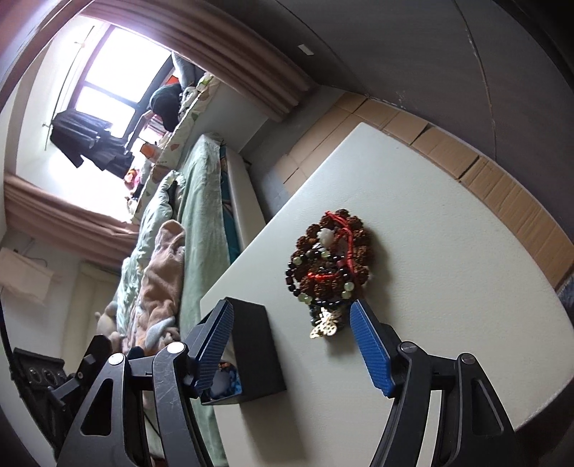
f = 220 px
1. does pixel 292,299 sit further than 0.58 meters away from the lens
No
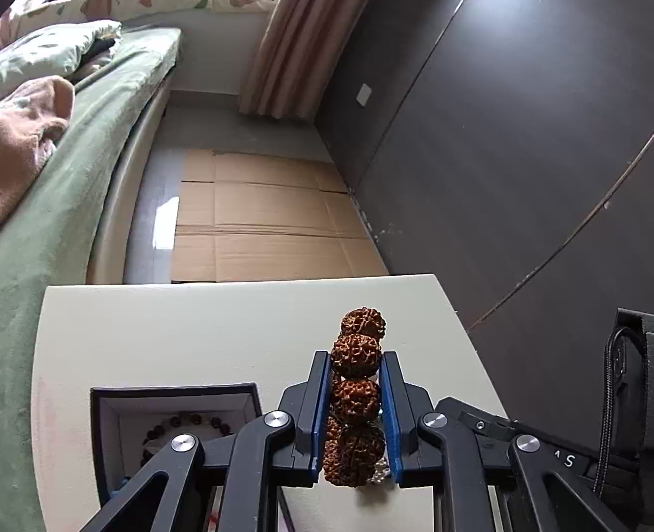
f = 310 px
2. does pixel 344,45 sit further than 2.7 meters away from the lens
No
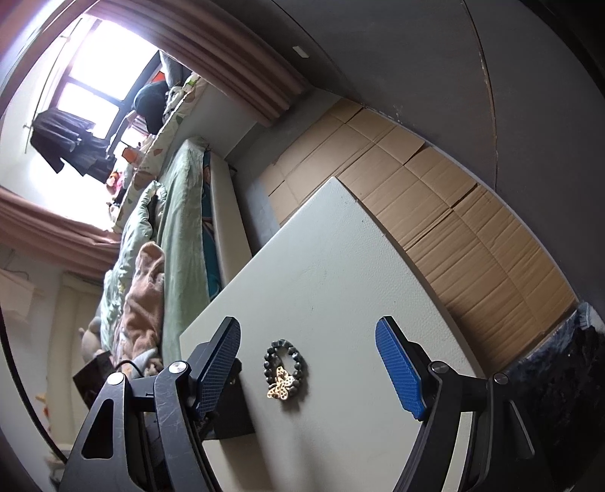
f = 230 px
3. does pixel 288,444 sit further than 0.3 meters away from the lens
No
